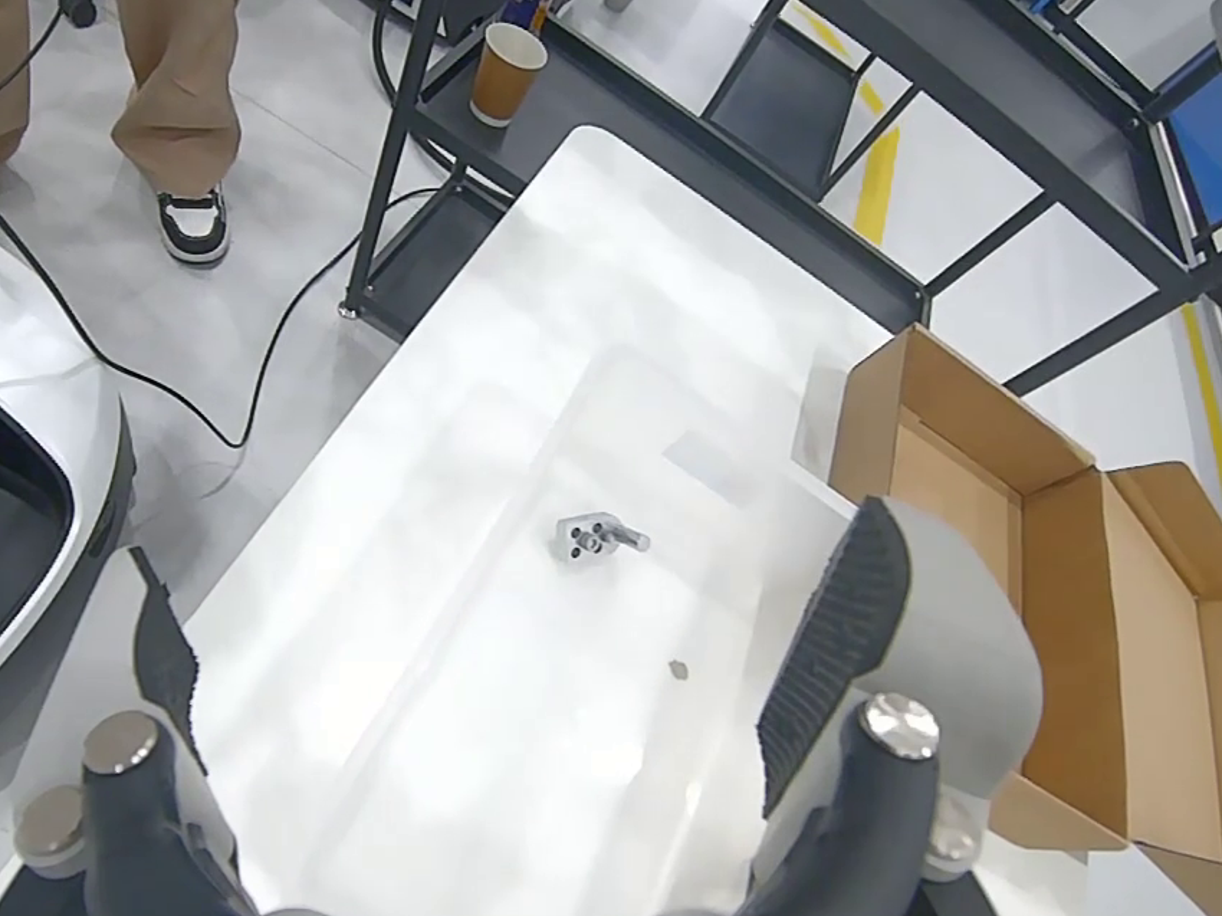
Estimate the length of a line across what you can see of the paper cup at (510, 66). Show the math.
True span ≈ 10.9 cm
Endpoints: (498, 127), (519, 26)
Apparent span = sqrt((519 - 498)^2 + (127 - 26)^2) = 103 px
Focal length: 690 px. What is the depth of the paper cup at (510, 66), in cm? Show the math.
Depth = focal length * true span / apparent span = 690 * 10.9 / 103 = 73.0 cm
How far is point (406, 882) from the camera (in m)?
0.30
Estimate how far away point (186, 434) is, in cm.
90.9
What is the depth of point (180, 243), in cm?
98.6
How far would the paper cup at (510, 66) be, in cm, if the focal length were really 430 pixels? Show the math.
Depth = focal length * true span / apparent span = 430 * 10.9 / 103 = 45.5 cm
